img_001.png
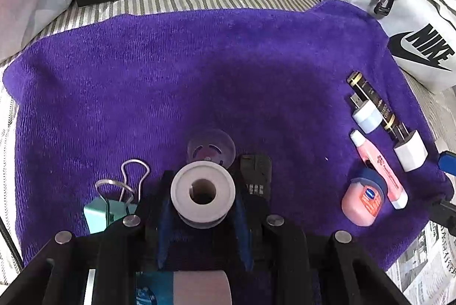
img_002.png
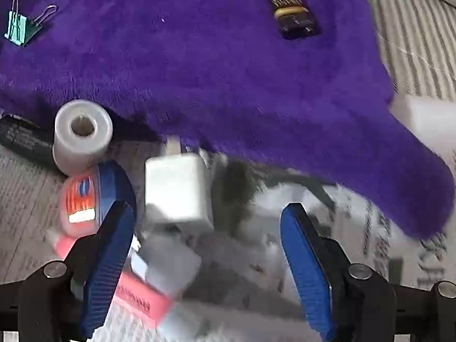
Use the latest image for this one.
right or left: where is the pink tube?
Left
